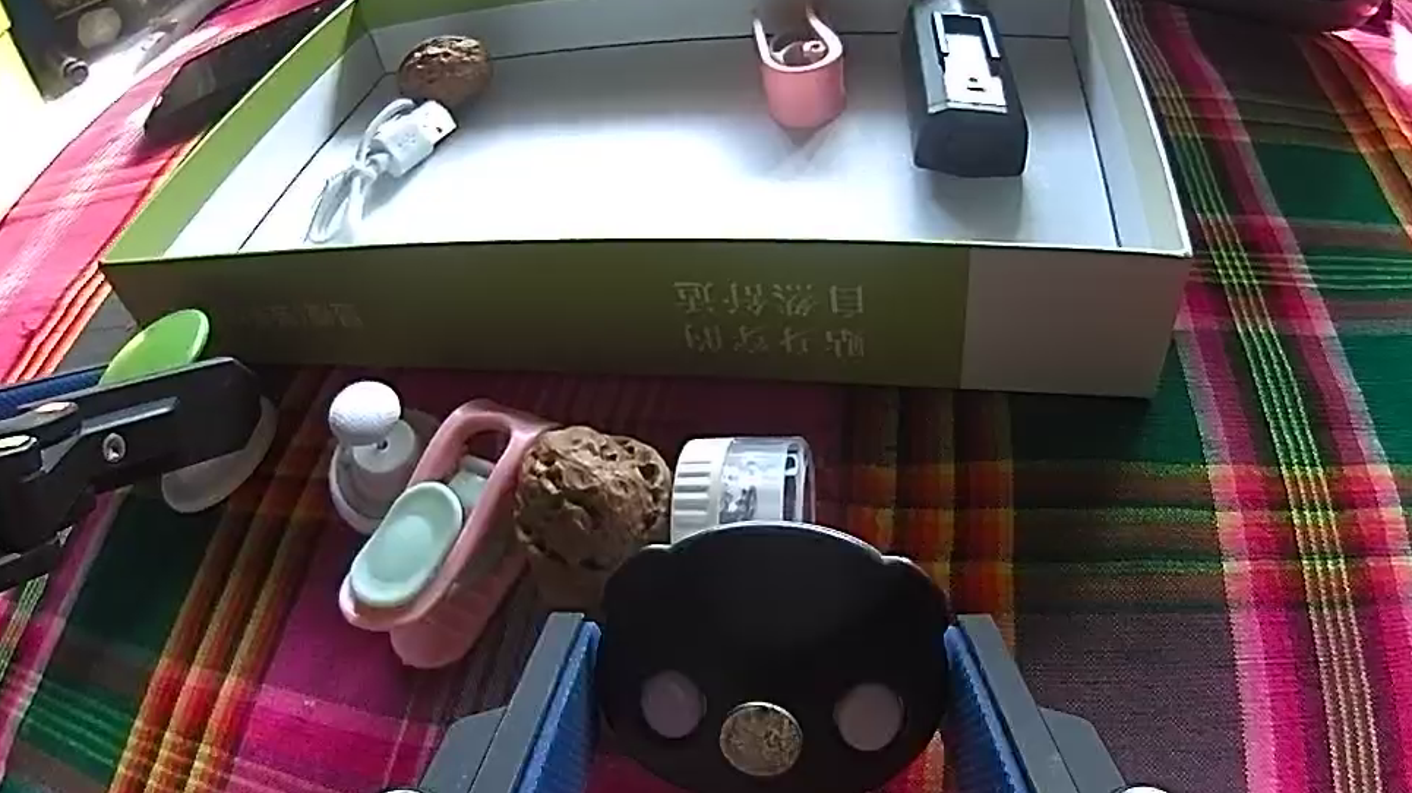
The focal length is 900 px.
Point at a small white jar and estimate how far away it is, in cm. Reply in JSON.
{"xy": [741, 485], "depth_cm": 12.6}
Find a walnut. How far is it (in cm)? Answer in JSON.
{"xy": [590, 506], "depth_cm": 12.6}
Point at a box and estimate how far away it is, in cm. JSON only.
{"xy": [624, 294], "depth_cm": 15.9}
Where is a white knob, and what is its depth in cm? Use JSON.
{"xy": [367, 426], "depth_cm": 13.9}
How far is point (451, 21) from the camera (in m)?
0.27
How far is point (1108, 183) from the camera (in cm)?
19.7
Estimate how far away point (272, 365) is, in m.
0.20
